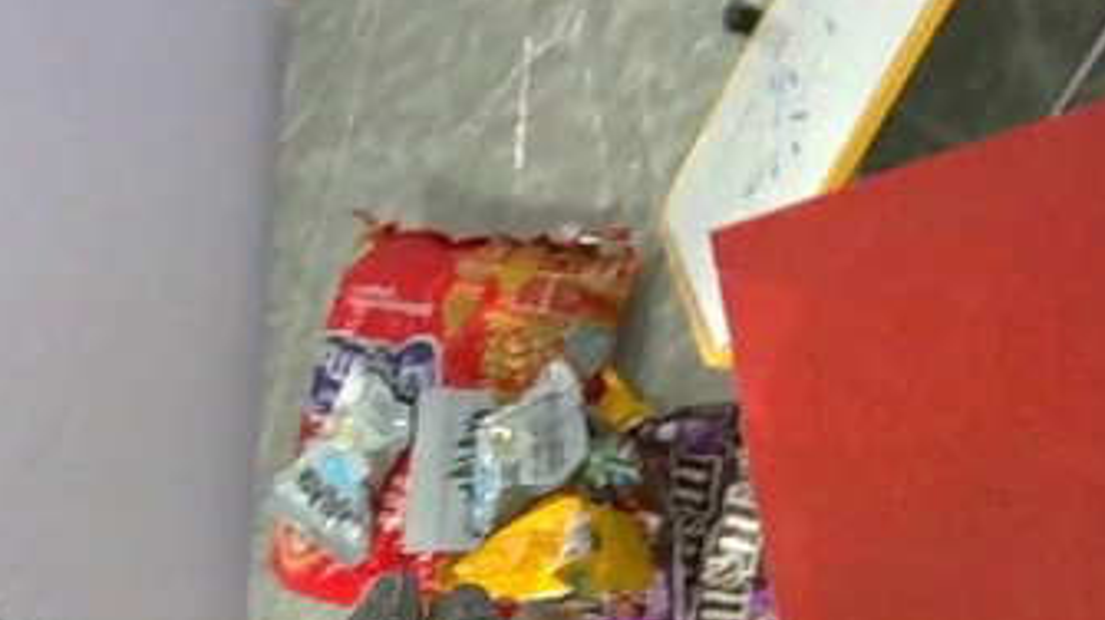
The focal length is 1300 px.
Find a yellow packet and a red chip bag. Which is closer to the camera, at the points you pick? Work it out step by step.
Yellow packet: at (572, 549), depth: about 54.3 cm
Red chip bag: at (446, 311), depth: about 66.6 cm
Depths: 54.3 < 66.6
Closer to the camera: yellow packet
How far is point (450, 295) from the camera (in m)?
0.668
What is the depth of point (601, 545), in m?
0.539
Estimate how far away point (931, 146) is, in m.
0.524
